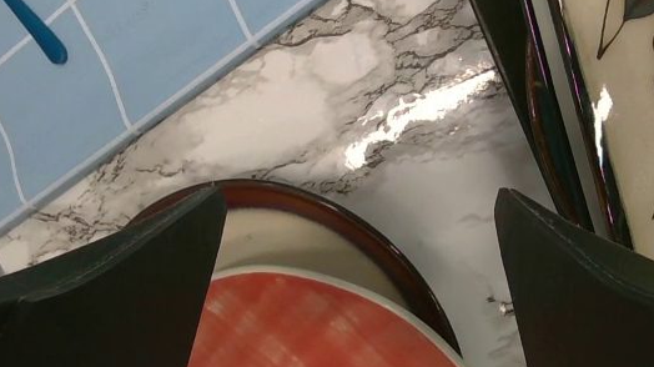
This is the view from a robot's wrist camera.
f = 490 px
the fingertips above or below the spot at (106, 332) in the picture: above
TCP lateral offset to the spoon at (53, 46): left by 6.9 inches
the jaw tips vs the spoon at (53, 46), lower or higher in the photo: lower
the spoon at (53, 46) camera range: 10.6 inches
